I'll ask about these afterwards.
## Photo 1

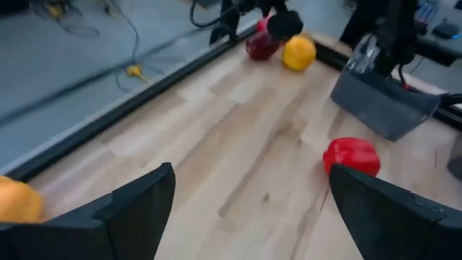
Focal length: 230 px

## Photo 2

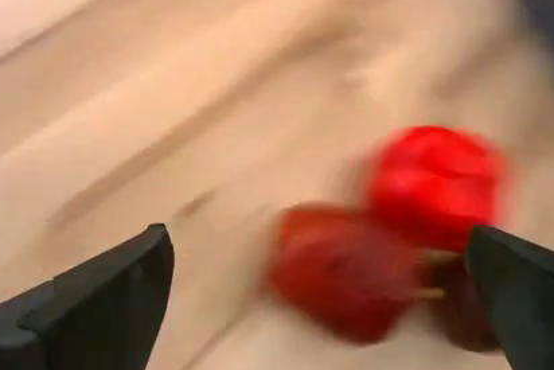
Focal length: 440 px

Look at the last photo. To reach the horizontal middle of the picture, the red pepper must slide left.
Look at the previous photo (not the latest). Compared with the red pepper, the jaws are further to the left in the image.
